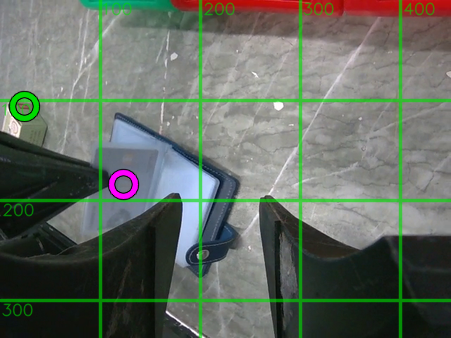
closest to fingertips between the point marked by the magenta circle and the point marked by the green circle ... the point marked by the magenta circle
